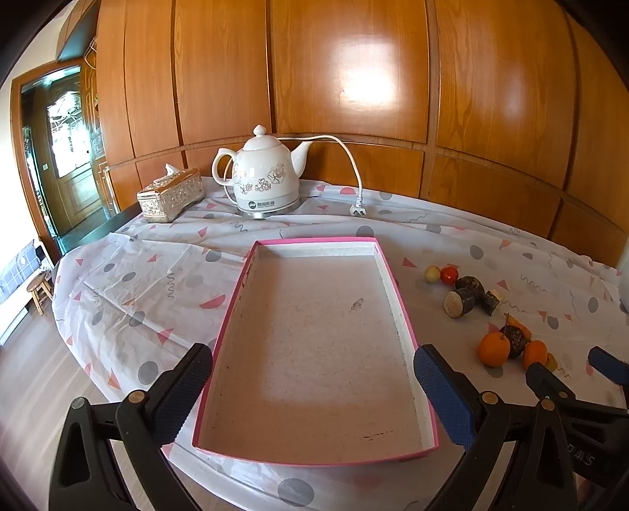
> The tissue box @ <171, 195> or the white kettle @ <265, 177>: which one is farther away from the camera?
the tissue box
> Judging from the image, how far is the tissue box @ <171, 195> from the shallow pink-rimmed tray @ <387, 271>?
0.546 m
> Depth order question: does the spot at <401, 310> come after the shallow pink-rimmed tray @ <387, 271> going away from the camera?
no
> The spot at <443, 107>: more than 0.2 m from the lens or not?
yes
